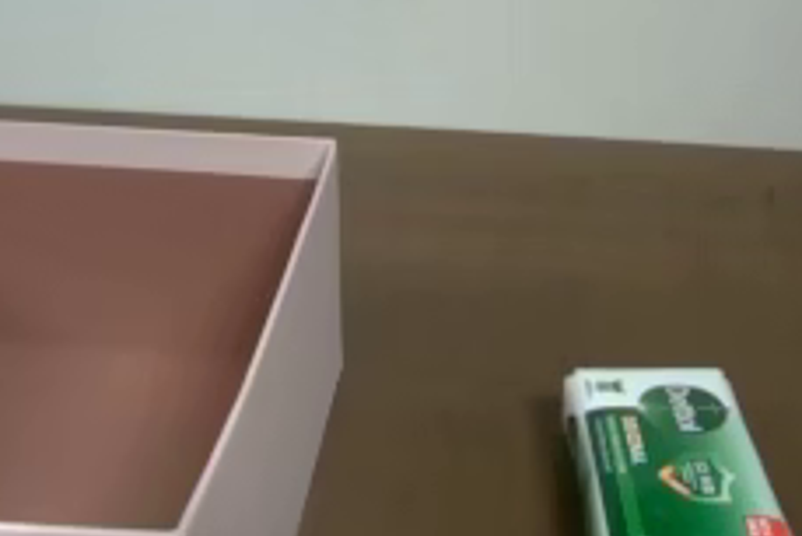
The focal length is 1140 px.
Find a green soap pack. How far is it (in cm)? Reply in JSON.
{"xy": [691, 534], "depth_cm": 31.5}
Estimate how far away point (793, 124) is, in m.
0.614
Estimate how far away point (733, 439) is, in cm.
35.0
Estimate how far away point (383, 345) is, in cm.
44.4
